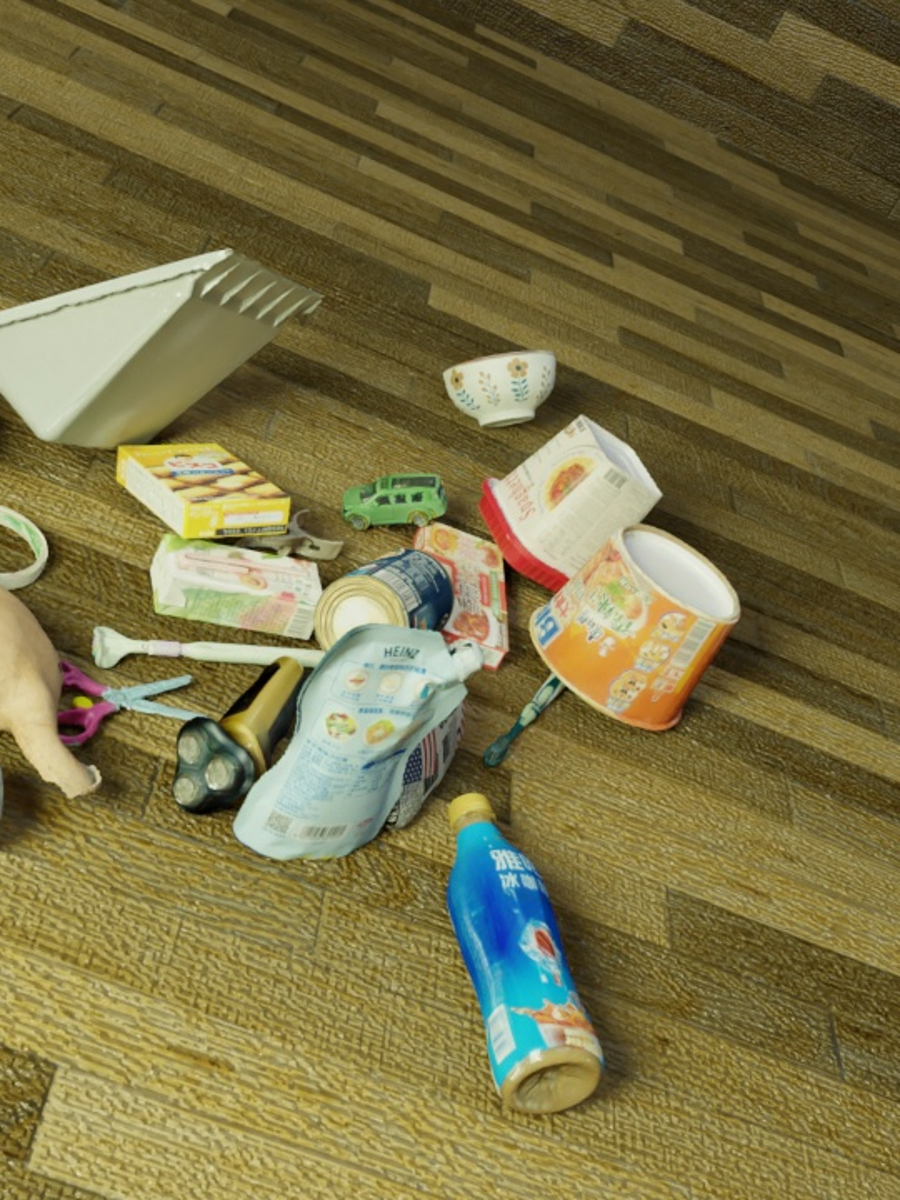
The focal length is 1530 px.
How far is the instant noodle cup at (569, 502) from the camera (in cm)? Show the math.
Edges: (500, 549), (638, 456)
Physical size ≈ 14.5 cm
Size in the image = √((638 - 500)² + (549 - 456)²) = 166 px
Distance = focal length × physical size / size in the image = 1530 × 14.5 / 166 = 133.6 cm
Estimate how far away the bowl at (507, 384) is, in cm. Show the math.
Edges: (444, 389), (557, 367)
Physical size ≈ 11.5 cm
Size in the image = √((557 - 444)² + (389 - 367)²) = 115 px
Distance = focal length × physical size / size in the image = 1530 × 11.5 / 115 = 153.0 cm
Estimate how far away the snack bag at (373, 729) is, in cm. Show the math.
Edges: (421, 629), (274, 858)
Physical size ≈ 16.7 cm
Size in the image = √((421 - 274)² + (858 - 629)²) = 272 px
Distance = focal length × physical size / size in the image = 1530 × 16.7 / 272 = 93.9 cm
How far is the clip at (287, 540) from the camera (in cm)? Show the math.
Edges: (238, 539), (338, 556)
Physical size ≈ 8.2 cm
Size in the image = √((338 - 238)² + (556 - 539)²) = 101 px
Distance = focal length × physical size / size in the image = 1530 × 8.2 / 101 = 124.2 cm
